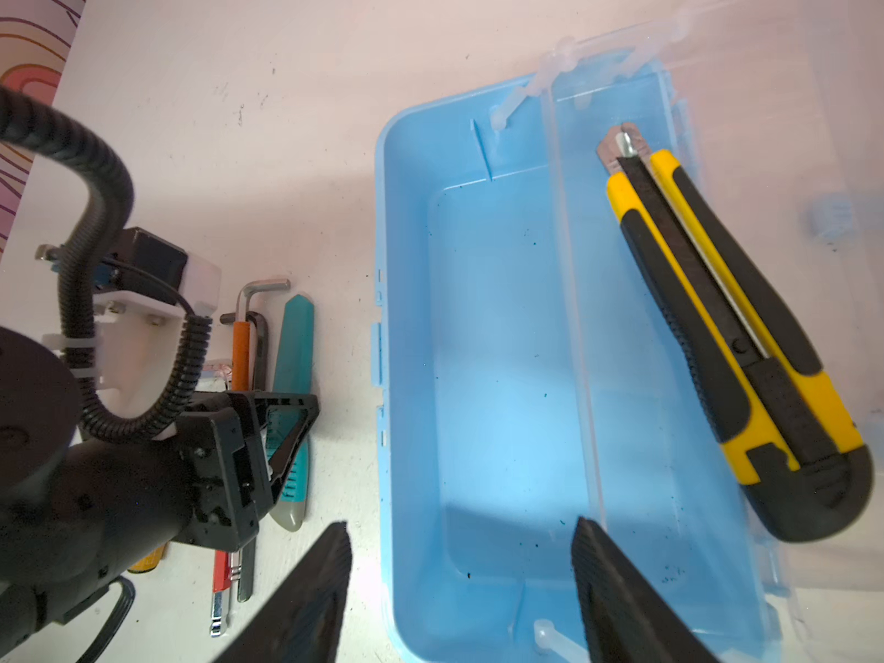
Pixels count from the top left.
Estimate the camera's range to the yellow-and-black utility knife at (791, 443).
4.9 in
Moving forward 16 in along where it's aimed, does the hand stay short of the tool kit box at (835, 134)? (yes/no)
no
Looking at the gripper, is the yellow-and-black utility knife off to its left or its right?
right
How far left/right must the TCP travel to sit in line with the tool kit box?
right: 8.9 in
